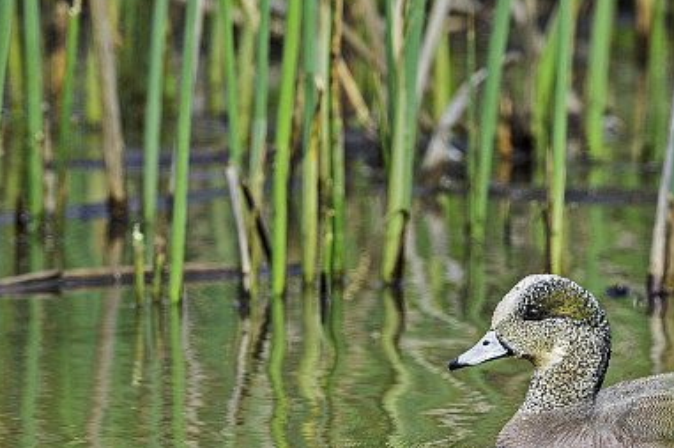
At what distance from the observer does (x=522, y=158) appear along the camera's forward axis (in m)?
20.0

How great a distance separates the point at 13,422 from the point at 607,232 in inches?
245

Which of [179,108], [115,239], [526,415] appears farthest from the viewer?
[115,239]

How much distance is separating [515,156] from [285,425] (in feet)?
27.0

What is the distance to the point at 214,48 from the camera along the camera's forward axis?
22.3 metres

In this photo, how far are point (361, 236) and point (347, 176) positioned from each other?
241 cm

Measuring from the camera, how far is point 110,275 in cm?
1578

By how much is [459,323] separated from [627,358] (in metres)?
1.03

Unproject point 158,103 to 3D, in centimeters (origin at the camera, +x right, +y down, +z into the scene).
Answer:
(-56, -37, 1467)

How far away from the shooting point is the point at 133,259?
16151 millimetres

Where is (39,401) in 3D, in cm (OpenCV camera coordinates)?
(-78, 47, 1238)

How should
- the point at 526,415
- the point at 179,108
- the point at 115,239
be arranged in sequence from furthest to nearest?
the point at 115,239 > the point at 179,108 > the point at 526,415

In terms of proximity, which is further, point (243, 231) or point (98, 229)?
point (98, 229)

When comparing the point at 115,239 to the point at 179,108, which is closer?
the point at 179,108

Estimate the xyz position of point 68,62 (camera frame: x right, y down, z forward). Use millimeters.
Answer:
(-963, -577, 16888)

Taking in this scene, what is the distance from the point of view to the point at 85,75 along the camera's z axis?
2359cm

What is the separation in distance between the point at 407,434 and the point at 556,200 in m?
2.93

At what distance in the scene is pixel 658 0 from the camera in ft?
77.9

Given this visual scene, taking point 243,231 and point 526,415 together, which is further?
point 243,231

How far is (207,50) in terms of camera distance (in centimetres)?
2443

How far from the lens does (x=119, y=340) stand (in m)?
14.1

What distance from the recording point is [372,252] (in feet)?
55.7

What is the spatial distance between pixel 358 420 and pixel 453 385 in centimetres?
118
